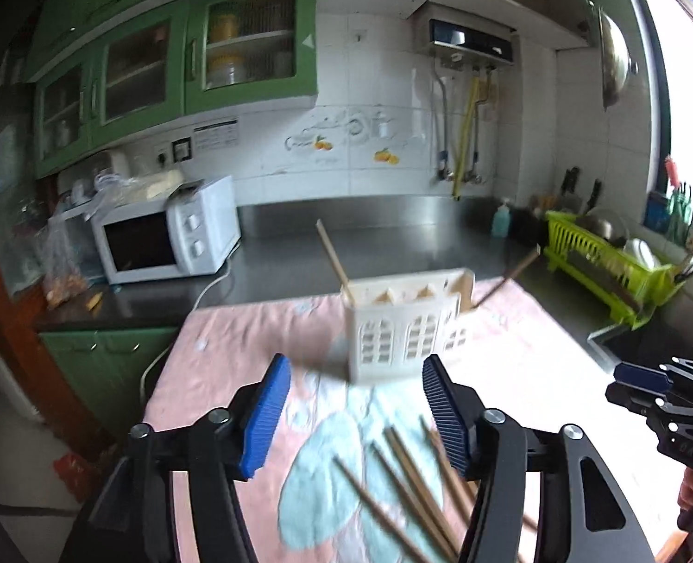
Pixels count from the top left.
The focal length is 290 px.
how far away is the point at <355, 165> from the point at <225, 420>
Options: 1.080 m | 0.518 m
1.080 m
please estimate depth for the point at <433, 67>
Options: 1.519 m | 0.856 m
0.856 m
What's the camera's distance to the point at <355, 165>?
Options: 1.868 m | 1.033 m
1.033 m
Quick one: depth of the point at <320, 277>?
Options: 0.748 m | 1.599 m
0.748 m
